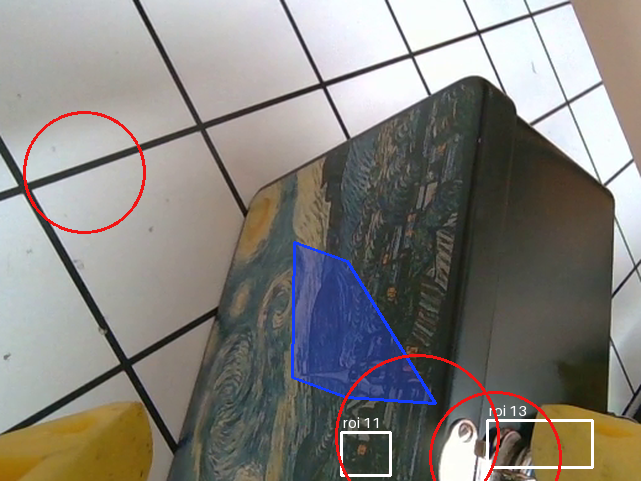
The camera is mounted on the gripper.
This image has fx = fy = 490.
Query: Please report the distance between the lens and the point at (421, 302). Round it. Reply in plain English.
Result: The range from the camera to the point at (421, 302) is 14 cm.
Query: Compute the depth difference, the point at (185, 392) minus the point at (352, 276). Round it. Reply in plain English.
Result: Depth-wise, the point at (185, 392) exceeds the point at (352, 276) by 9 cm.
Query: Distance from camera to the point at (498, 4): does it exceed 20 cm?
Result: yes
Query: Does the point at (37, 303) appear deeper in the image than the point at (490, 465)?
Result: yes
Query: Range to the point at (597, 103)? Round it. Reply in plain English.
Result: Judging by eye, the point at (597, 103) is 55 cm from the camera.
